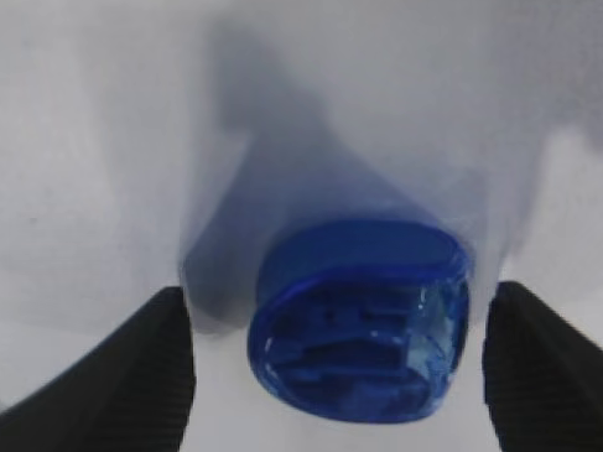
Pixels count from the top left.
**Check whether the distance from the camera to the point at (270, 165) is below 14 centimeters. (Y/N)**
Y.

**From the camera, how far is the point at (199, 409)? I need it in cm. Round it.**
Around 14 centimeters.

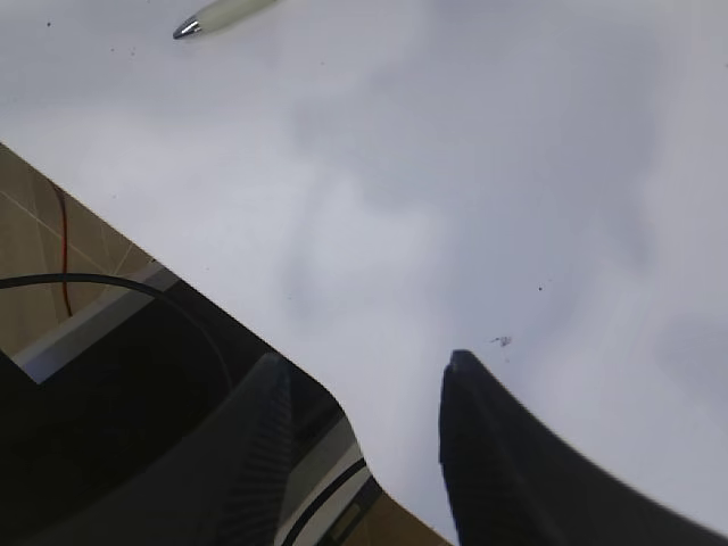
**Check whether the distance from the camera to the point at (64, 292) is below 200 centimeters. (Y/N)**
Y.

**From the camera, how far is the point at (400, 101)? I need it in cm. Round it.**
Around 27 centimeters.

